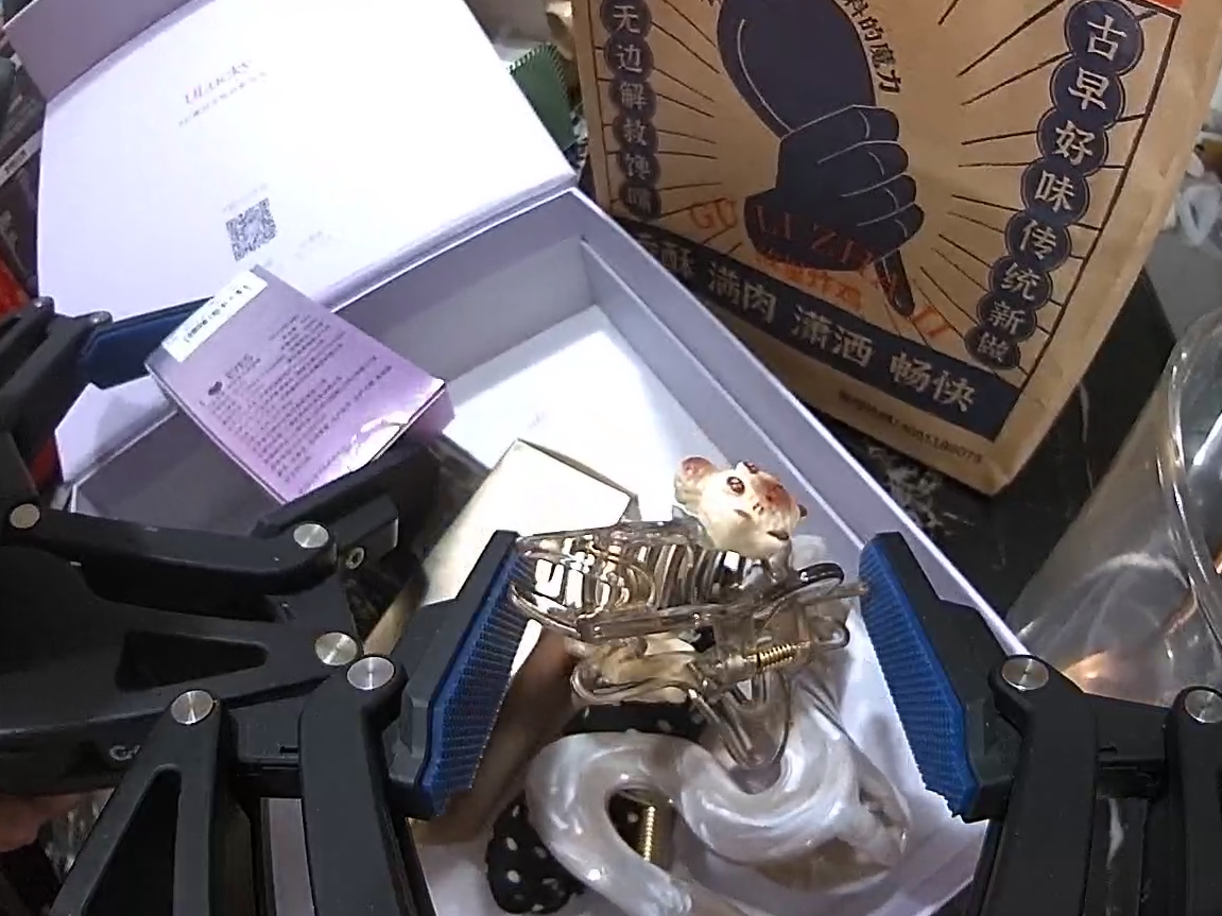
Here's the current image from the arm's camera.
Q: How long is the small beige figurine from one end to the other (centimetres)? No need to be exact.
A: 2
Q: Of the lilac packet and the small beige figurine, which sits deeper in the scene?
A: lilac packet
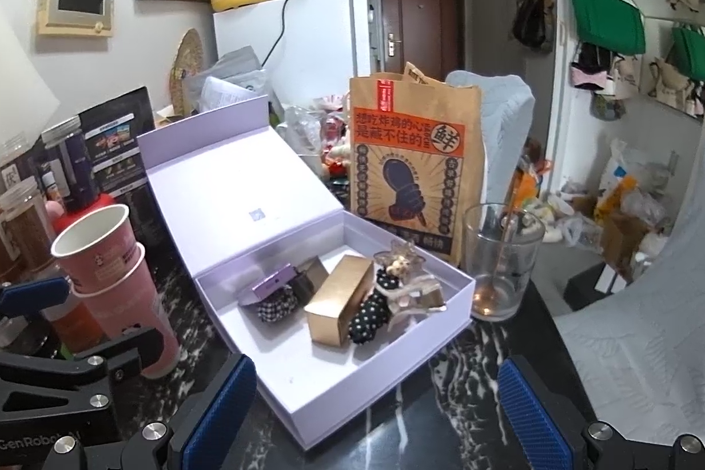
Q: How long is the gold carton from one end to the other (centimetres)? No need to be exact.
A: 11
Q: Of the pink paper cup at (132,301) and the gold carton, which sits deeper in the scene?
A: gold carton
